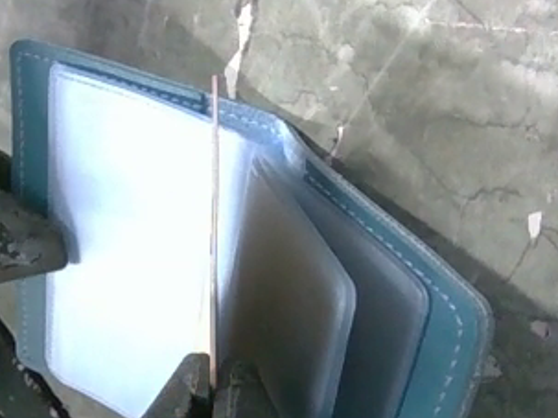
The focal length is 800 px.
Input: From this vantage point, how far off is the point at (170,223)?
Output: 195 mm.
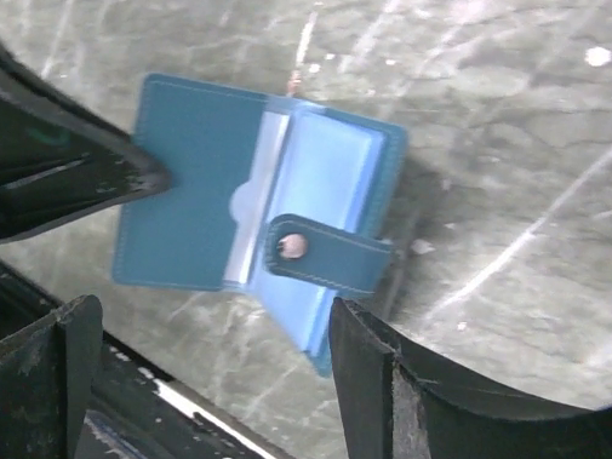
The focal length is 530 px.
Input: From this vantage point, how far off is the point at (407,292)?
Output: 245 mm.
